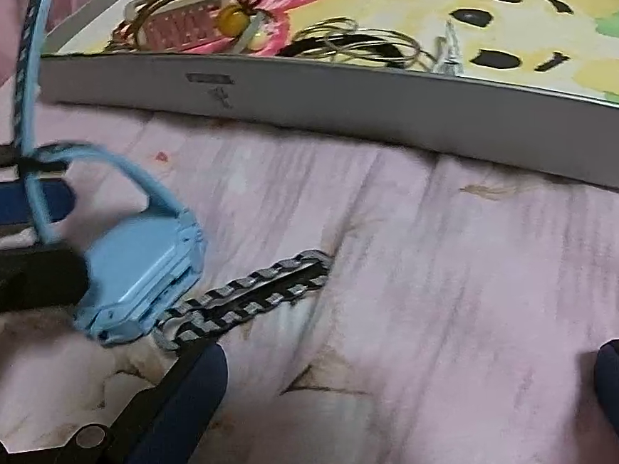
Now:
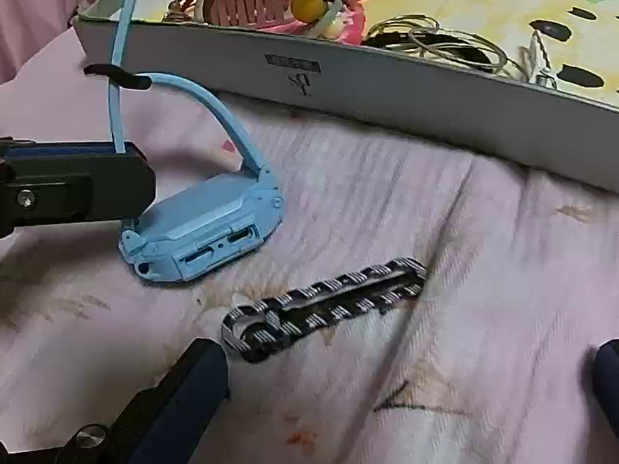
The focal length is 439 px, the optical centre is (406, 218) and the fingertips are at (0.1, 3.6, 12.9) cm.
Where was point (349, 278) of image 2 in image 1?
[261, 274]
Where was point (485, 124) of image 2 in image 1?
[391, 116]
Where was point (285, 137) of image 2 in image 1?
[212, 147]
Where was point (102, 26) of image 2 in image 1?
[49, 61]
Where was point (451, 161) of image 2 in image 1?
[358, 155]
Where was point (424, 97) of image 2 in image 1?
[331, 98]
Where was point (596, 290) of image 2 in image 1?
[504, 264]
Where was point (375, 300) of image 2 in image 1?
[284, 293]
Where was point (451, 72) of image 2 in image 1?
[356, 72]
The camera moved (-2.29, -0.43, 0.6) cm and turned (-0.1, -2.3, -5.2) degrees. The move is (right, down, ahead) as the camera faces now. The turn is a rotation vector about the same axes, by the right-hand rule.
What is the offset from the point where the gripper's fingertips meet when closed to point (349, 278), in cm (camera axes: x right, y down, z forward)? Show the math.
In image 1: (261, 274)
Lens distortion: too large to triangulate
Depth ~ 11.9 cm
Right of the camera = (x - centre x) * depth / focal length = (349 - 406) * 11.9 / 439 = -1.5 cm
Down from the camera = (y - centre y) * depth / focal length = (278 - 218) * 11.9 / 439 = 1.6 cm
Offset = (right, down, depth) - fingertips = (-1.5, 1.6, 11.9) - (0.1, 3.6, 12.9) = (-1.6, -2.0, -1.0) cm
Between the fingers? no
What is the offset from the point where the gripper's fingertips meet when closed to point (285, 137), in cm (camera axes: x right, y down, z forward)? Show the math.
In image 1: (212, 147)
Lens distortion: too large to triangulate
Depth ~ 15.9 cm
Right of the camera = (x - centre x) * depth / focal length = (285 - 406) * 15.9 / 439 = -4.4 cm
Down from the camera = (y - centre y) * depth / focal length = (137 - 218) * 15.9 / 439 = -2.9 cm
Offset = (right, down, depth) - fingertips = (-4.4, -2.9, 15.9) - (0.1, 3.6, 12.9) = (-4.5, -6.5, 3.0) cm
Between the fingers? no
